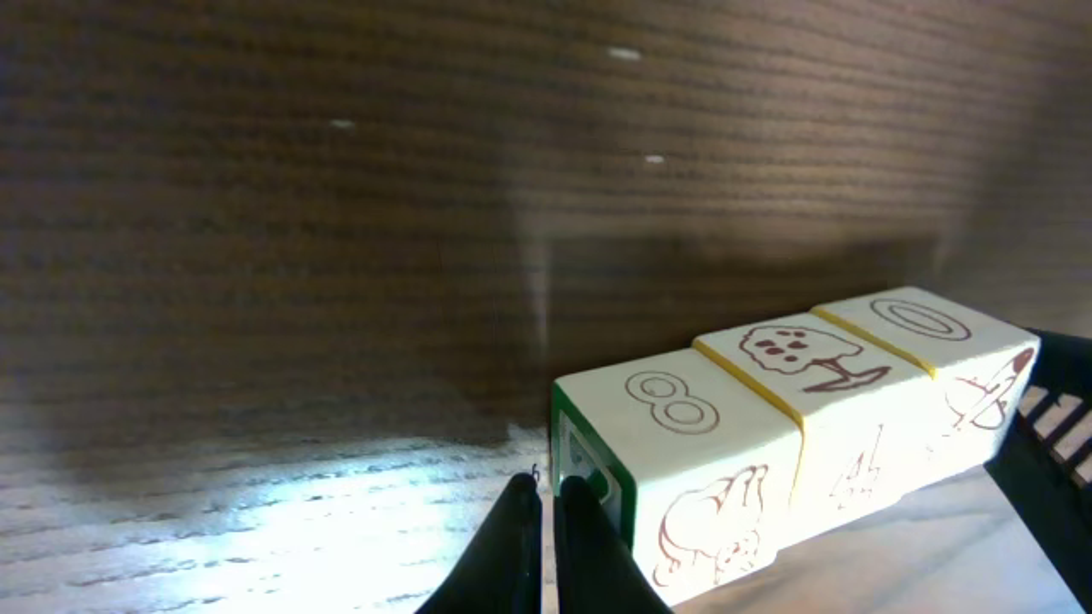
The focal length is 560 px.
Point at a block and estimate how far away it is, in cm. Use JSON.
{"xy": [679, 446], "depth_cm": 8.5}
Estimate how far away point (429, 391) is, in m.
0.095
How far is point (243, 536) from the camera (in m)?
0.091
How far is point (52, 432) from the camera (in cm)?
7.5
